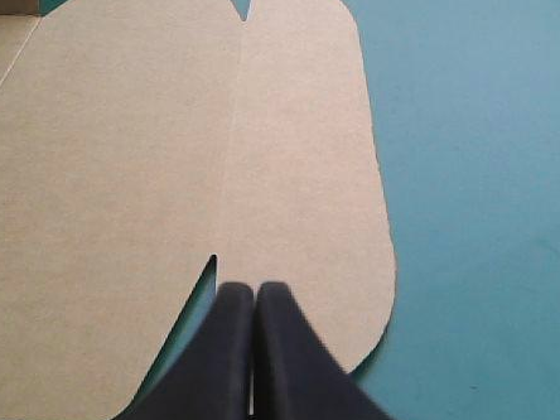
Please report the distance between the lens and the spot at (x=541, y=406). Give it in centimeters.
About 30.2cm
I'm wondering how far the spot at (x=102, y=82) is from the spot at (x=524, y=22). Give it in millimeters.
About 372mm
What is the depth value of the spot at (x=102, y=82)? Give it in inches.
About 18.2in
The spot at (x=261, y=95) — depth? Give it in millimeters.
About 462mm
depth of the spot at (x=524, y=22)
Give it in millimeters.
About 561mm
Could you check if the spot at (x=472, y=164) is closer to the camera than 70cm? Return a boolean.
True
